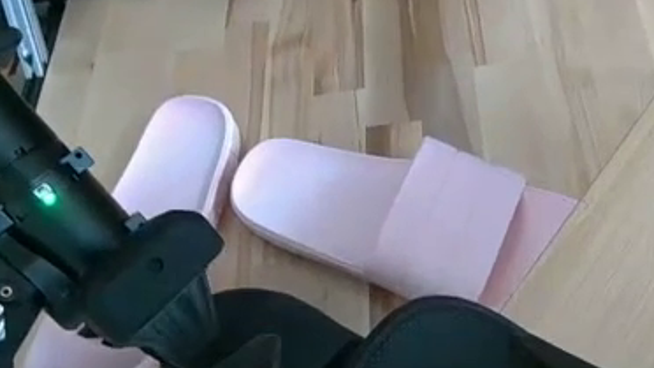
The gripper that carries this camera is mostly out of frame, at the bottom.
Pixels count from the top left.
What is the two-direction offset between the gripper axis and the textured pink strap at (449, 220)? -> It's 1.9 in right and 1.7 in down in the gripper's frame.
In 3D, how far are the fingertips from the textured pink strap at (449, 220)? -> That's about 9.6 in.
